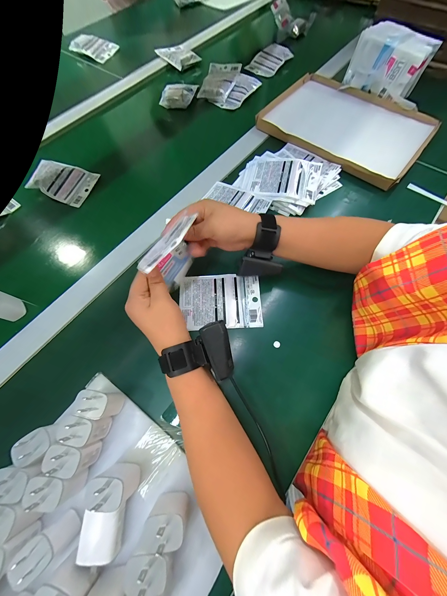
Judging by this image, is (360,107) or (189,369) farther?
(360,107)

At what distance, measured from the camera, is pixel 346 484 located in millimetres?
174

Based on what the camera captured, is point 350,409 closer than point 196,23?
Yes

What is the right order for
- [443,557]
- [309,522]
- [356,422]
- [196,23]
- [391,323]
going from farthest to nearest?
[196,23], [391,323], [356,422], [309,522], [443,557]

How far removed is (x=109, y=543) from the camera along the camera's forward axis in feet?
0.736

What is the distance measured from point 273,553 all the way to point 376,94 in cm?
86.1

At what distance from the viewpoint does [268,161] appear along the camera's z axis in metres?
0.452

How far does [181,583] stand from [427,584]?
0.252 m

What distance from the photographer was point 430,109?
0.810 meters

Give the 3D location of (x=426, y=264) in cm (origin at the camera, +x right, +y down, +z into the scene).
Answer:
(21.6, -3.5, 22.3)

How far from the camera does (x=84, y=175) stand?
19.28 inches

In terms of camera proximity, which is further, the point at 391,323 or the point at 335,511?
the point at 391,323

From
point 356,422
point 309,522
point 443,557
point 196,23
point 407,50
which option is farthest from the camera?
point 196,23

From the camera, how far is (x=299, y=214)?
0.417 metres

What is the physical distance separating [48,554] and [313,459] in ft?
0.953

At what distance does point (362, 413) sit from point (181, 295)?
29.2 cm

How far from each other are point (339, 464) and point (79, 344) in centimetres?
39.3

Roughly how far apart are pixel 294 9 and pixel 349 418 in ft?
4.677

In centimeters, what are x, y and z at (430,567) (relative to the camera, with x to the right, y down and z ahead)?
(11.3, 14.8, 11.5)

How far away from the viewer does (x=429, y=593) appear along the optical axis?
110 mm

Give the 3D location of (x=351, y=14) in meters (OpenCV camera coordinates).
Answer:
(0.506, -1.121, 0.832)

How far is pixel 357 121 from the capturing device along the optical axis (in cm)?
56.9

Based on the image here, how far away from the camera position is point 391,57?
0.467 meters
